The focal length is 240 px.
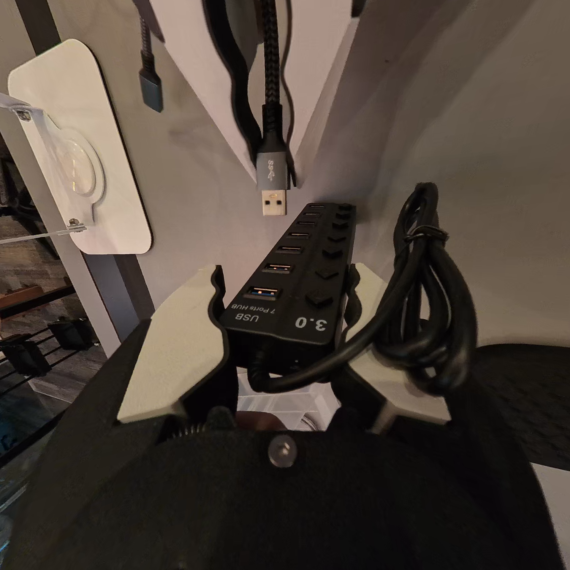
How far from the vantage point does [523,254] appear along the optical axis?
18.9 cm

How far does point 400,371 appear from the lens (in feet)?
0.23

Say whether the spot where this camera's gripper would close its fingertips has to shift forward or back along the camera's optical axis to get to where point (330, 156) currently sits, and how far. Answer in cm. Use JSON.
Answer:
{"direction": "forward", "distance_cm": 6.7}

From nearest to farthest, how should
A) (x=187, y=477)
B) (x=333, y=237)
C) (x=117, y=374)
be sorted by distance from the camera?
(x=187, y=477), (x=117, y=374), (x=333, y=237)

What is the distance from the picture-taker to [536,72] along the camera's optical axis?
0.495 ft

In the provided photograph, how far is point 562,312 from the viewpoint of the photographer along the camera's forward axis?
0.637ft

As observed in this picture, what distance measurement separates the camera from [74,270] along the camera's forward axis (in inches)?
16.09

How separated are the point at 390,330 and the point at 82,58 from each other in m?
0.39

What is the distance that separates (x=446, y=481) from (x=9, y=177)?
2275mm

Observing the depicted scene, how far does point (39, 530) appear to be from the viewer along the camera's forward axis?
42 millimetres

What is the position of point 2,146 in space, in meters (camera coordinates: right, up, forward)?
(-1.815, 0.889, 1.538)

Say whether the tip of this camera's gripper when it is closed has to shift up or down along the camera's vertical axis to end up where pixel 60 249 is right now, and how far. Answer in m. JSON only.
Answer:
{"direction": "up", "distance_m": 0.048}

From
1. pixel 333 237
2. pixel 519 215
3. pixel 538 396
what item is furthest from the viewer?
pixel 538 396

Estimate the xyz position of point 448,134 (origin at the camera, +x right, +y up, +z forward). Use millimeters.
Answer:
(121, 111, 177)

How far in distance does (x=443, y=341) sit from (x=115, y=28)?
37.1 centimetres

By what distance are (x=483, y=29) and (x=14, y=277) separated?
10.572 feet

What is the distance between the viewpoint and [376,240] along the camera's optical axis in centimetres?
22.3

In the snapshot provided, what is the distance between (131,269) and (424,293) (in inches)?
15.11

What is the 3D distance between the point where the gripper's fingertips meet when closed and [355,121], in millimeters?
144

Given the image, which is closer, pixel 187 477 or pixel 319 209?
pixel 187 477

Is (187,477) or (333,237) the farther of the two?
(333,237)

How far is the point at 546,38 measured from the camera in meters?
0.14

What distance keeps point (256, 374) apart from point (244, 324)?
1.8cm

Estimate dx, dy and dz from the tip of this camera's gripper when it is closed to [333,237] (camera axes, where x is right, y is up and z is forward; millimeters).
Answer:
(30, 19, 6)

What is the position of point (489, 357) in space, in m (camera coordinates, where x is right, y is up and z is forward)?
(0.183, -0.065, 0.215)

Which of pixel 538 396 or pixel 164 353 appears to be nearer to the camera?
pixel 164 353

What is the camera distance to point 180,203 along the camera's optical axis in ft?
0.92
